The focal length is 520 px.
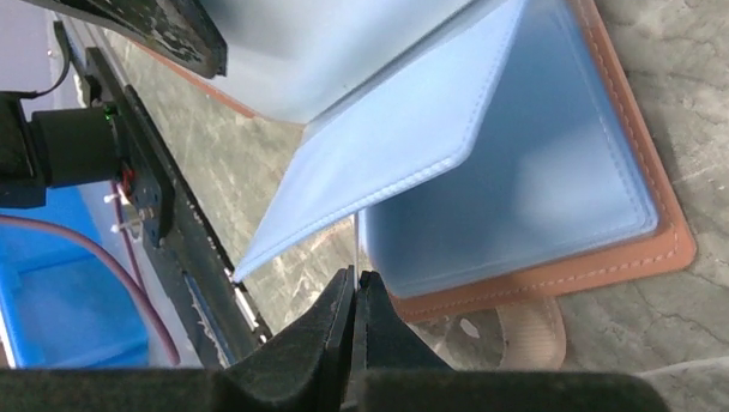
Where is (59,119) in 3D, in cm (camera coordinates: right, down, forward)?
(-23.7, -6.8, 41.0)

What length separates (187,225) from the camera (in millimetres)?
382

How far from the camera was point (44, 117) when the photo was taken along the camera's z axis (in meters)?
0.41

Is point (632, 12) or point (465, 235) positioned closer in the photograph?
point (632, 12)

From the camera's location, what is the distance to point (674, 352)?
4.75 inches

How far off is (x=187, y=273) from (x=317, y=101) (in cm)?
27.0

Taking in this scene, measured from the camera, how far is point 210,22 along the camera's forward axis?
0.422ft

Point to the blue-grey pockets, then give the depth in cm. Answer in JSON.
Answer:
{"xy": [532, 188], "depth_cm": 13.6}

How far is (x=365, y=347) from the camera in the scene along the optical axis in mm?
87

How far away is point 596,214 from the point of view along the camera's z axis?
4.86 inches

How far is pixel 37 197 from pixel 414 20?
0.38m

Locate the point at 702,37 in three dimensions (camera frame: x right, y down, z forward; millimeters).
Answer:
(69, -35, 105)

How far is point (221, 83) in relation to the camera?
168mm

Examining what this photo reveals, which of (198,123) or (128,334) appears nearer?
(198,123)

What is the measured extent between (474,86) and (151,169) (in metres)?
0.35

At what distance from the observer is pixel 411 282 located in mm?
179

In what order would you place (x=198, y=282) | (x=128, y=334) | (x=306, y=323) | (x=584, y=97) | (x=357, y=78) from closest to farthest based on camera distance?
(x=306, y=323)
(x=584, y=97)
(x=357, y=78)
(x=198, y=282)
(x=128, y=334)

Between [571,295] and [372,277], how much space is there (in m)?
0.06
